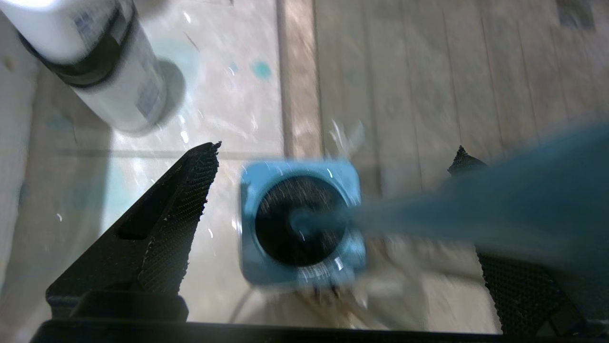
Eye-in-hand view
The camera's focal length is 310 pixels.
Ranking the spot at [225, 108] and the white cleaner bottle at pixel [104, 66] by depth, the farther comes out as the spot at [225, 108].
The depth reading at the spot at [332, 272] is 24.7 centimetres.
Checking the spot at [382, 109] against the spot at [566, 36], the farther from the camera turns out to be the spot at [566, 36].
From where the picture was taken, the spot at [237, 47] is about 45.7 centimetres away.
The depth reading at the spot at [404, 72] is 50.5 centimetres.
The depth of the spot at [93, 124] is 39.6 centimetres.
